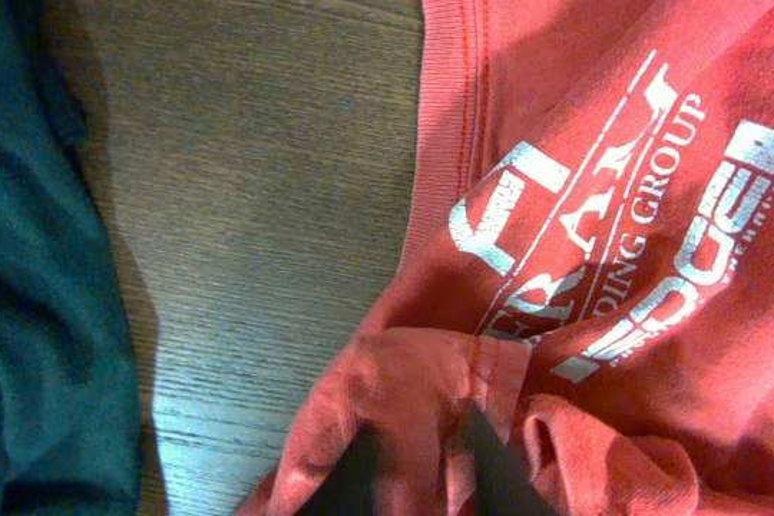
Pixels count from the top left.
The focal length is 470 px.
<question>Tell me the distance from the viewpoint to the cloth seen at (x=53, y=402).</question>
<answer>~160mm</answer>
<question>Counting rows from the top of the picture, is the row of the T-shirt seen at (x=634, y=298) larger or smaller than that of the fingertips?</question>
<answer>smaller</answer>
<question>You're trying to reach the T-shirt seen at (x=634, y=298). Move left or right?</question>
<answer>right</answer>
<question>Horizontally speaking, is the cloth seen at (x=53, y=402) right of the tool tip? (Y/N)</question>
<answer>N</answer>
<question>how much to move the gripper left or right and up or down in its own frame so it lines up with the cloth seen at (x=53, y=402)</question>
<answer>left 130mm; down 43mm</answer>
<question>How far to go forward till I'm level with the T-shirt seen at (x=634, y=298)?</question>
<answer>~48mm</answer>
